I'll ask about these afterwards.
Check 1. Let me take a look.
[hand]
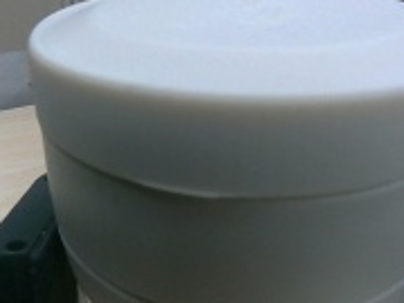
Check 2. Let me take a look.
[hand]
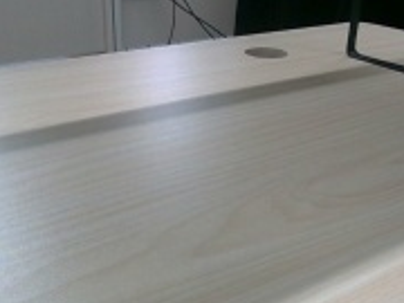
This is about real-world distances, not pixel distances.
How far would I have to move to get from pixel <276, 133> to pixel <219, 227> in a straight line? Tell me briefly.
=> Between pixel <276, 133> and pixel <219, 227>, the distance is 13.3 centimetres.
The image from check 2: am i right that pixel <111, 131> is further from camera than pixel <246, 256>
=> yes
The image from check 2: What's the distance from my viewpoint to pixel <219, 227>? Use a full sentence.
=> The estimated depth of pixel <219, 227> from the camera is 25.0 centimetres.
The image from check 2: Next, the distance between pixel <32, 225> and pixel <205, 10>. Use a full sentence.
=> Measured in 3D, the distance from pixel <32, 225> to pixel <205, 10> is 172.5 centimetres.
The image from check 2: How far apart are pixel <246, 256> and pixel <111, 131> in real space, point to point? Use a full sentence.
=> Measured point to point, pixel <246, 256> and pixel <111, 131> are 16.7 centimetres apart.
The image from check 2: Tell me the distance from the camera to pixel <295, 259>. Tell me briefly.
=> Pixel <295, 259> has a depth from the camera of 22.7 centimetres.
